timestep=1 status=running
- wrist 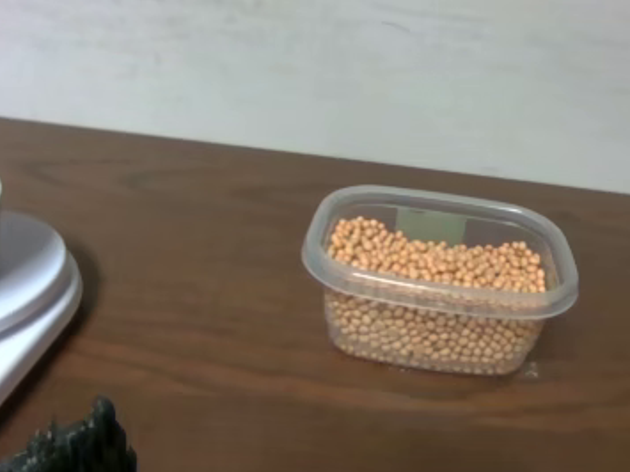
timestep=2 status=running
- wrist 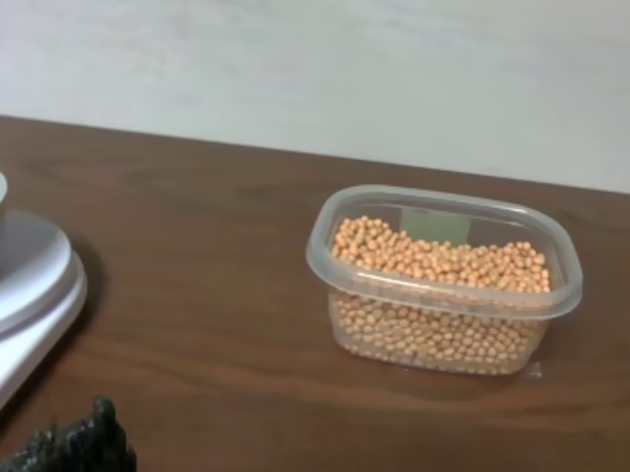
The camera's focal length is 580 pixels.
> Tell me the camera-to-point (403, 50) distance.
55.5 cm
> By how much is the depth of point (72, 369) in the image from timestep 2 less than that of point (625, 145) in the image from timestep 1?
22.1 cm
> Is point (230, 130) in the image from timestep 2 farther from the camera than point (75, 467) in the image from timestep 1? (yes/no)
yes
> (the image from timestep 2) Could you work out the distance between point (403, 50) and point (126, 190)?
28.5 cm
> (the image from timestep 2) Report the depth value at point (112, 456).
9.4 cm
